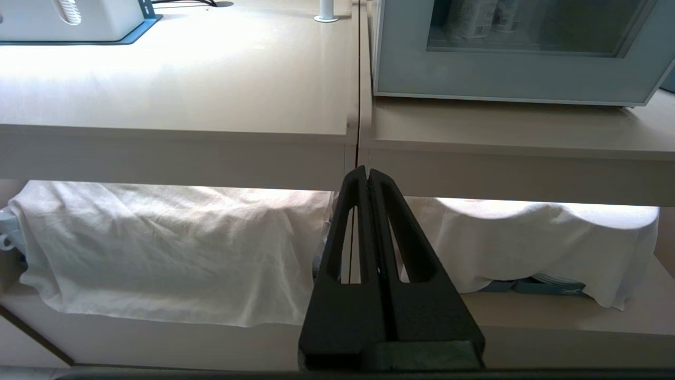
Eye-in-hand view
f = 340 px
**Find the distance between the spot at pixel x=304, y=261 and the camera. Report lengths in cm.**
In camera coordinates, the spot at pixel x=304, y=261 has a depth of 77.0cm.

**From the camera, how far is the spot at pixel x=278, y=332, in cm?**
The range from the camera to the spot at pixel x=278, y=332 is 83.6cm.

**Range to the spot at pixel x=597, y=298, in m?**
Along the camera's viewing axis, the spot at pixel x=597, y=298 is 0.743m out.

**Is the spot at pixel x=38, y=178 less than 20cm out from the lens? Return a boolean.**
False

